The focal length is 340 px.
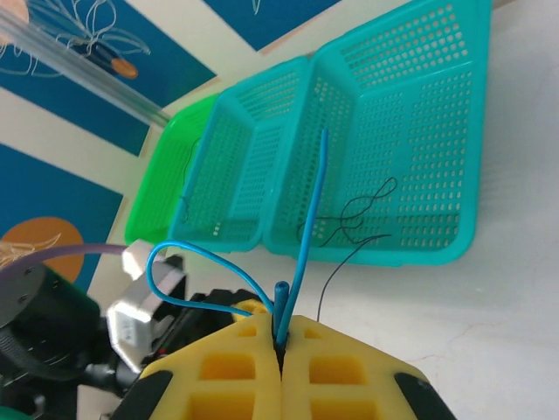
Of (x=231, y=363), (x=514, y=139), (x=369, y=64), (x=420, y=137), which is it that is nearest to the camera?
(x=231, y=363)

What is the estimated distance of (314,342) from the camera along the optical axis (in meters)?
0.07

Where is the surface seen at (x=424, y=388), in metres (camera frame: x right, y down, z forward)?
(0.025, 0.031, 0.059)

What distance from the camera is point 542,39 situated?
1.367 ft

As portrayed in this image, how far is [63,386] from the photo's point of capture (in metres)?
0.27

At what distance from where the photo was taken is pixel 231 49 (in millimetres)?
663

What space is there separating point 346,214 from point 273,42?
353mm

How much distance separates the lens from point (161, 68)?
759 millimetres

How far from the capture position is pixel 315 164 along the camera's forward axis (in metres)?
0.52

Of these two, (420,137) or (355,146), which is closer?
(420,137)

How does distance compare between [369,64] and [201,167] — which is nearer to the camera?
[369,64]

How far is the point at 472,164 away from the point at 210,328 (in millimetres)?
265

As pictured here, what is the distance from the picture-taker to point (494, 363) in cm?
32.7

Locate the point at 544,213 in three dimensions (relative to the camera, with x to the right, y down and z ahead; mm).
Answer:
(272, 4, 346)

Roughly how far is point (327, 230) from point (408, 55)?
281 millimetres

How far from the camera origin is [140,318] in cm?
19.5

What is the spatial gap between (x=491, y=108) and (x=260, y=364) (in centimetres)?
47.7

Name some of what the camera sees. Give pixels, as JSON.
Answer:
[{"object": "blue cable", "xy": [309, 223]}]
